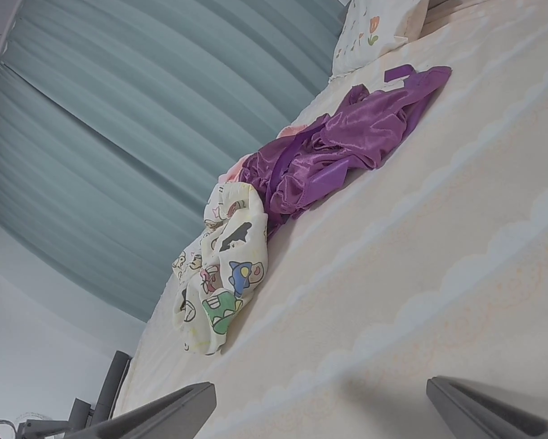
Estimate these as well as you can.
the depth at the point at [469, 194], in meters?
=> 0.109 m
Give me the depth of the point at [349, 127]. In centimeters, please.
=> 23.3 cm
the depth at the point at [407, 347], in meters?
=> 0.086 m
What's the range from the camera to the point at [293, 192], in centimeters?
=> 27.7 cm
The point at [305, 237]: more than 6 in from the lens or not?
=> Yes
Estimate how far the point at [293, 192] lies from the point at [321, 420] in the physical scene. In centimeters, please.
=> 23.0 cm
